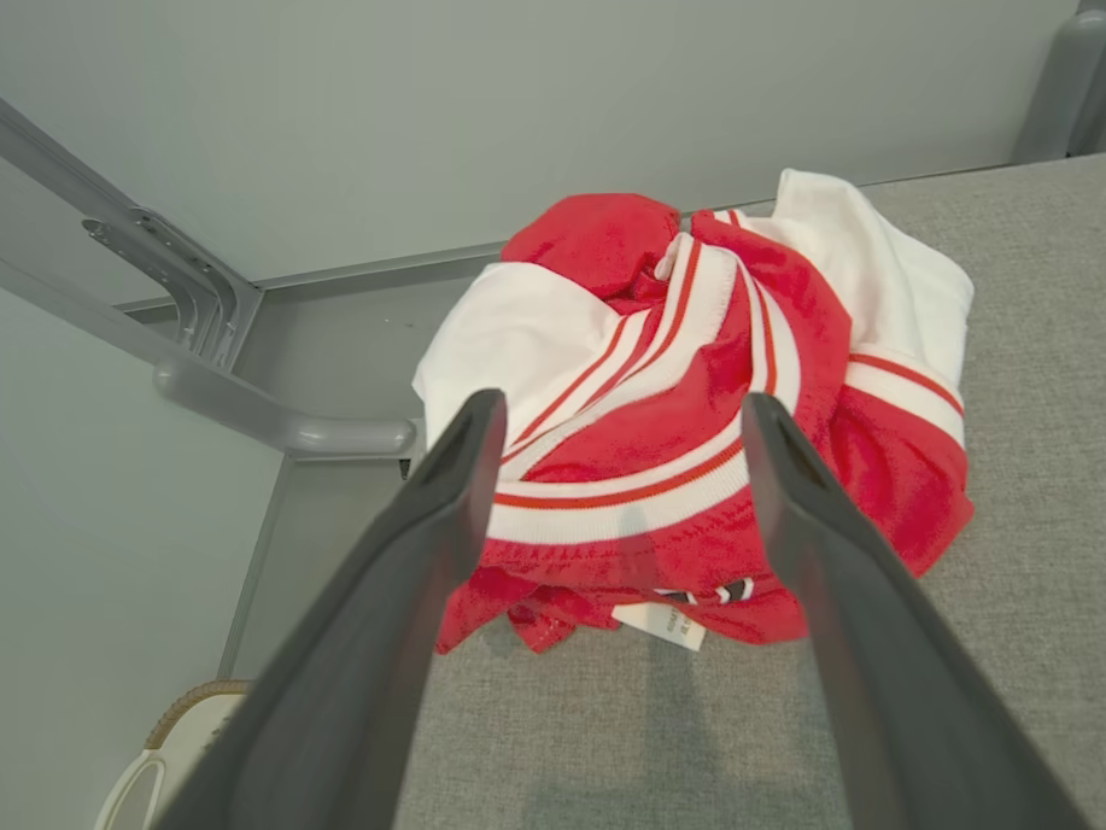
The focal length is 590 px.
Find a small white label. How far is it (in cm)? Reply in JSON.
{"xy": [661, 621], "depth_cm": 19.6}
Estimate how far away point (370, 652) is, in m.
0.062
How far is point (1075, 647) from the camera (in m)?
0.160
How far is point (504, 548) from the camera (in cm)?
16.9
